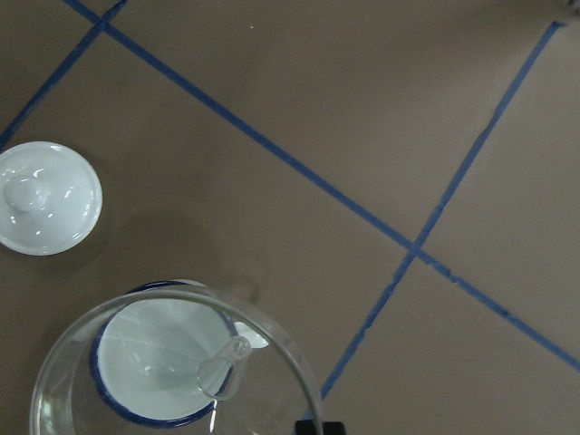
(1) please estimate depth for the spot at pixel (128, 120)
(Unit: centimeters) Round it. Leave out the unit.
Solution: 42
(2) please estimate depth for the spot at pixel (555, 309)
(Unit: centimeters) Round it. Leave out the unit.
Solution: 47
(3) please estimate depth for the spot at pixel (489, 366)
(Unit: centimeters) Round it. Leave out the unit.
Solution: 45
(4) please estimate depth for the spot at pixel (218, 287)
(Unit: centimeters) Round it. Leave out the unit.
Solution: 42
